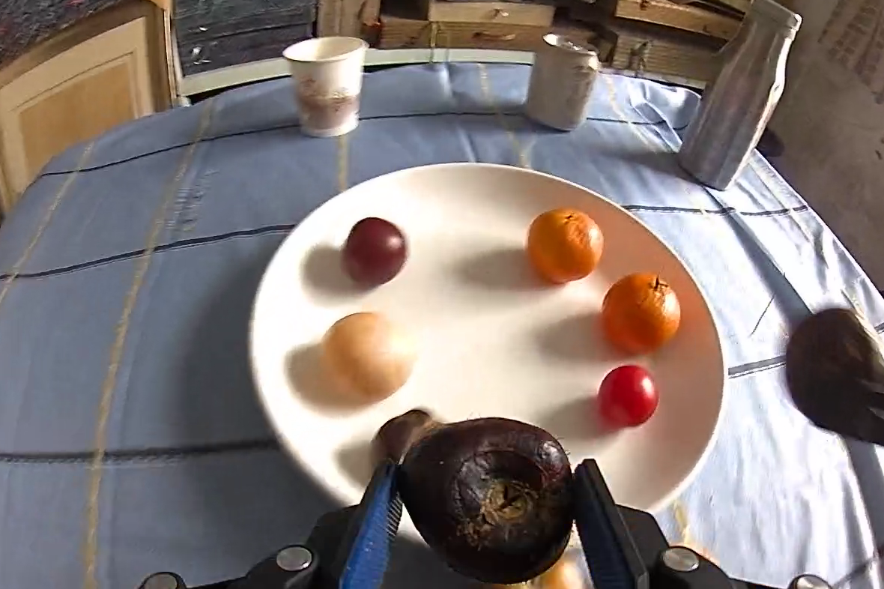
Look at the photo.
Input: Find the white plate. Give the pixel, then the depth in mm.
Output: 484,194, 306mm
